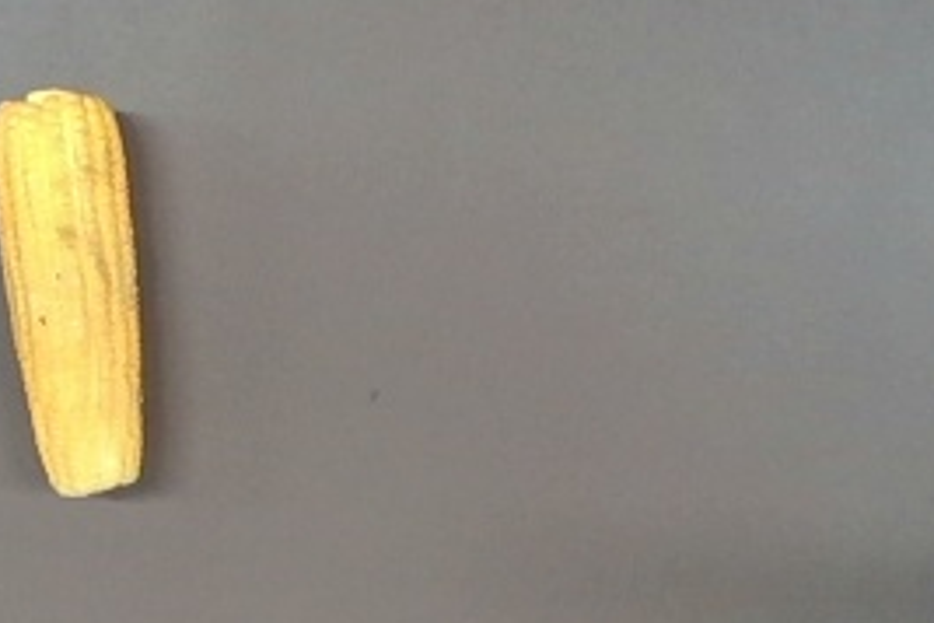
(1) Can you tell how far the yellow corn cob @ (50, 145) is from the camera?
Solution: 50.3cm.
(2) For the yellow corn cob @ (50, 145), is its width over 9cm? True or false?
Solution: False.
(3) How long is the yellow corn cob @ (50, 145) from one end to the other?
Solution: 15.2cm.
